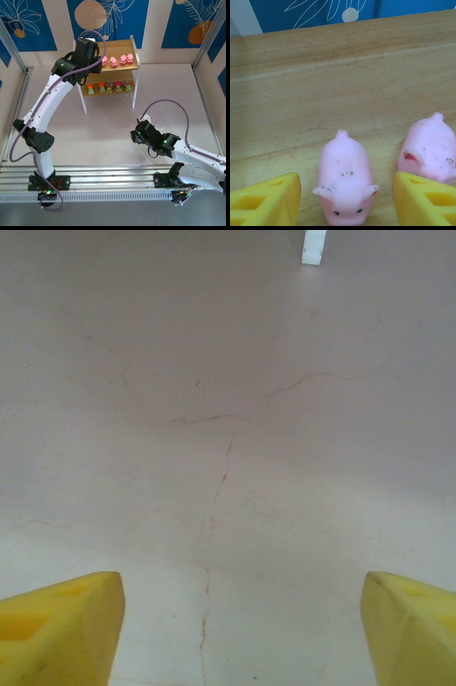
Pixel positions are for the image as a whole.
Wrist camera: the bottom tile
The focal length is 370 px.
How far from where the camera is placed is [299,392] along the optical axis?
20.9 cm

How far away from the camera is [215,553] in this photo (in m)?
0.19

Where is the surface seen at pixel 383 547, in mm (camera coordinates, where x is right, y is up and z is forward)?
(77, -45, 182)

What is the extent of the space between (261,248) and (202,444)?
5.44 inches

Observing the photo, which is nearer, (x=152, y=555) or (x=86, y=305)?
(x=152, y=555)

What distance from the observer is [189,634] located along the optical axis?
0.583 ft

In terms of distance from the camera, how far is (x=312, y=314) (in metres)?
0.22

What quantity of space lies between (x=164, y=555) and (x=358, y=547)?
0.10 m

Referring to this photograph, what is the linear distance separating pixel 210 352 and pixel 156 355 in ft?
0.11

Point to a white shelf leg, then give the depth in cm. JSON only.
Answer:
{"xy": [312, 247], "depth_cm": 21.9}

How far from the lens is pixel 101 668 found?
0.08m

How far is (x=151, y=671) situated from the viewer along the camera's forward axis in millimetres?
174

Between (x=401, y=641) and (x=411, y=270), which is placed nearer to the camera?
(x=401, y=641)

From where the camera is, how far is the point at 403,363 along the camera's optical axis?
0.688 ft

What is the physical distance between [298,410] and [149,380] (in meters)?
0.09

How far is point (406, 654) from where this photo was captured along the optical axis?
0.229 feet

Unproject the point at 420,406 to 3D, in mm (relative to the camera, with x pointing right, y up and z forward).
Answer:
(106, 29, 202)

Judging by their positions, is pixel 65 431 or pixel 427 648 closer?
pixel 427 648
